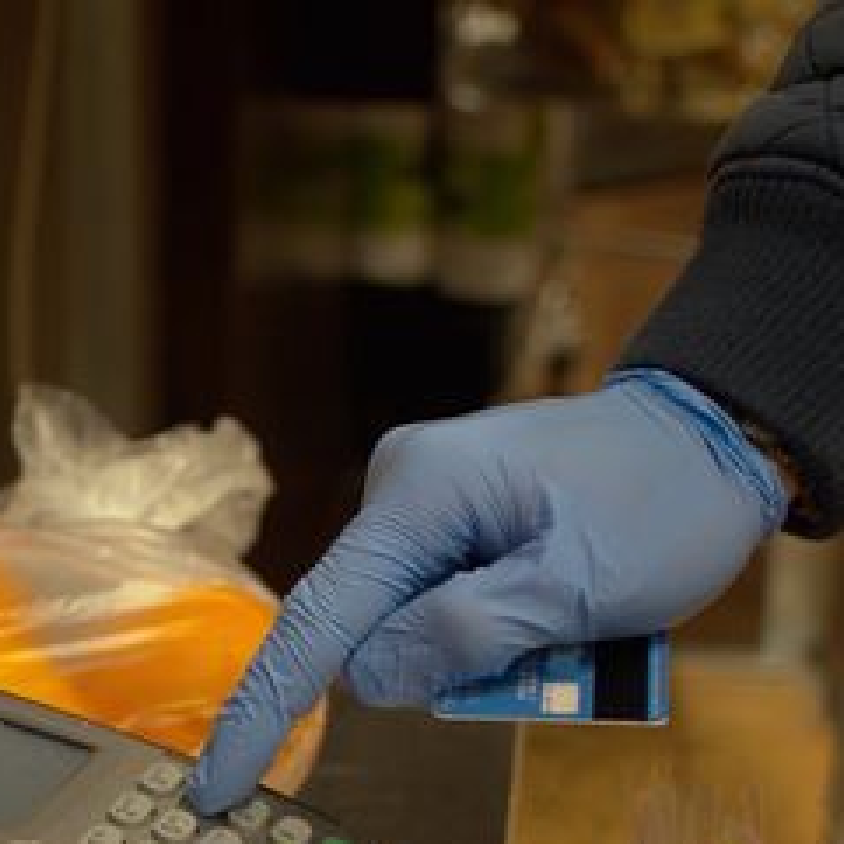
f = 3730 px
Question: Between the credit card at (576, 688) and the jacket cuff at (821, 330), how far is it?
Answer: 159 millimetres

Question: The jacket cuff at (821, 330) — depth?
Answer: 1139 millimetres

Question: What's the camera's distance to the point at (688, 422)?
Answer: 1136 millimetres

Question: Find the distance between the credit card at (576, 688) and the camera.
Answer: 1058 millimetres

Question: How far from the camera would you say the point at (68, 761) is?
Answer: 977 millimetres

